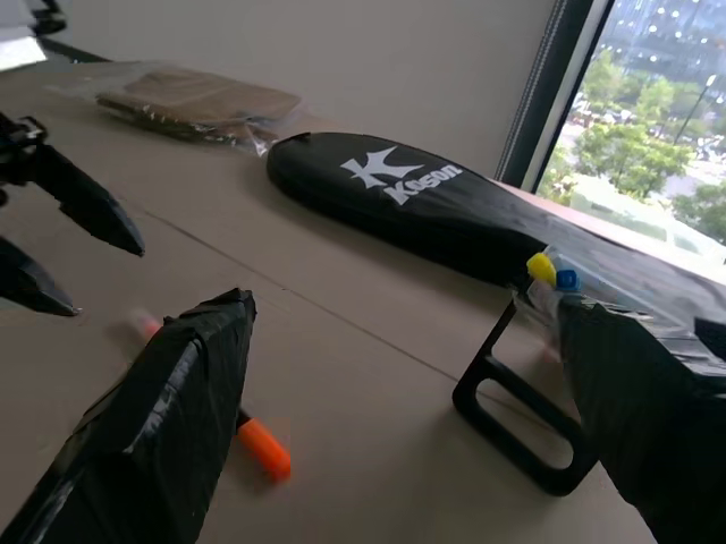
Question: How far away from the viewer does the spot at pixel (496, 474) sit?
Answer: It's 22.5 cm away.

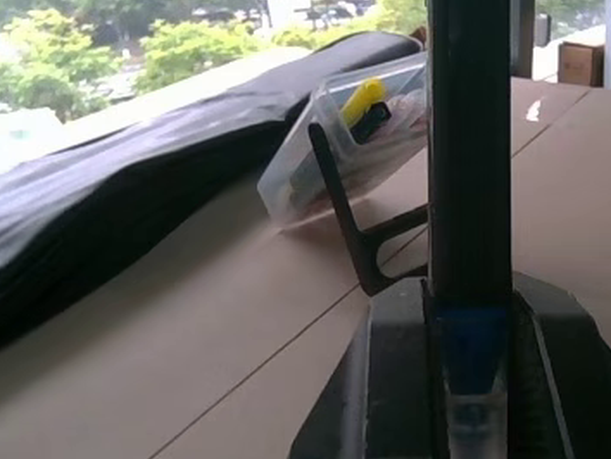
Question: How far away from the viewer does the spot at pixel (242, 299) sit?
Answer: It's 35.5 cm away.

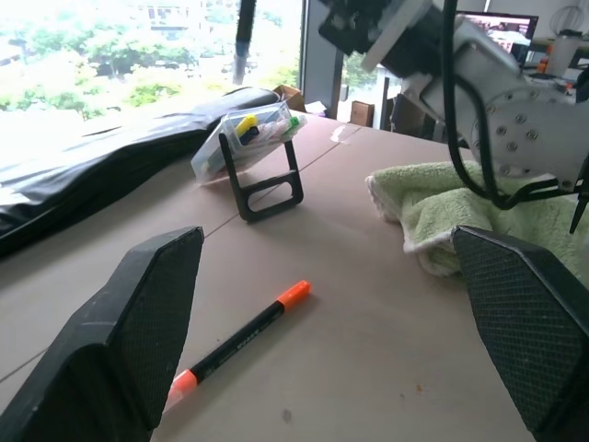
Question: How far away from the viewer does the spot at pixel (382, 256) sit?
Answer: It's 32.7 cm away.

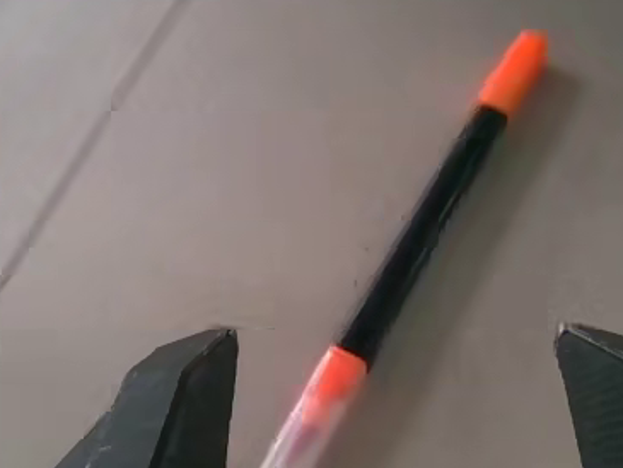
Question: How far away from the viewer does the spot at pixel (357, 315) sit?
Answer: It's 15.1 cm away.

